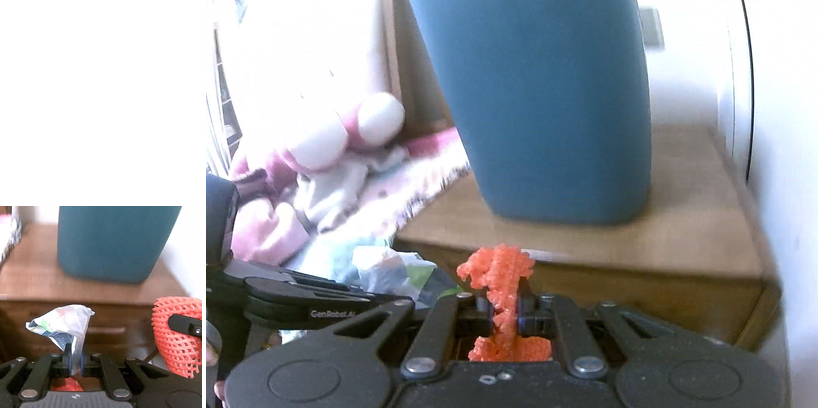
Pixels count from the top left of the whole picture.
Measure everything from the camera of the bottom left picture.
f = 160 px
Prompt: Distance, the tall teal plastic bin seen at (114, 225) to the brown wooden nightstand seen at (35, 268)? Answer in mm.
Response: roughly 172 mm

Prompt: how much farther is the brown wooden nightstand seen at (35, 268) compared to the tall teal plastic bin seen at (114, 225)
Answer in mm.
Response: About 58 mm further away.

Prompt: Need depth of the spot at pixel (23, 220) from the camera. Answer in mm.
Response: Estimated at 471 mm.

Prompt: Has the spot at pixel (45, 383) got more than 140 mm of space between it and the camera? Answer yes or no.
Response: no

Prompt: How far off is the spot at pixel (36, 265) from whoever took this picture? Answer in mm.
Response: Roughly 290 mm from the viewpoint.

